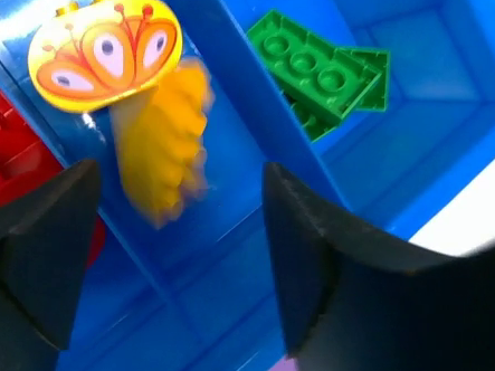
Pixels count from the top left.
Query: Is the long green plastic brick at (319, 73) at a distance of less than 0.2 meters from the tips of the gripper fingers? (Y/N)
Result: Y
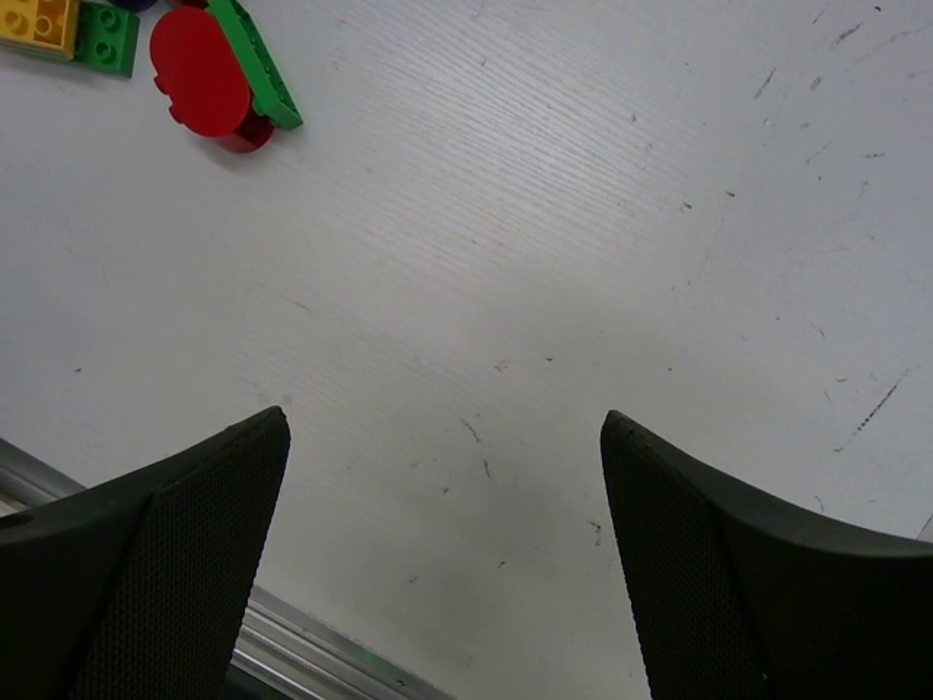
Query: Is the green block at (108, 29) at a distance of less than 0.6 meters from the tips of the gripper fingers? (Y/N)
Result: Y
